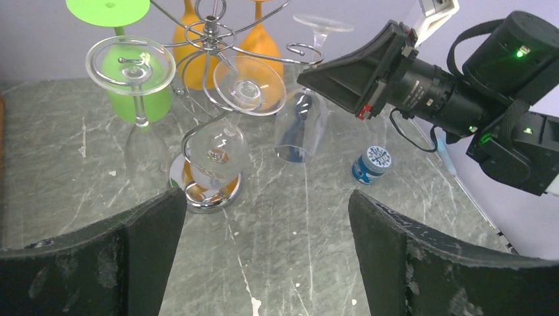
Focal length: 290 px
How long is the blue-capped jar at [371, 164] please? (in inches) That's around 4 inches.
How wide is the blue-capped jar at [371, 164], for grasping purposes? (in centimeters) About 6 centimeters across.
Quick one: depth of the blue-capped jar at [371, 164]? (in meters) Close to 0.61 meters.
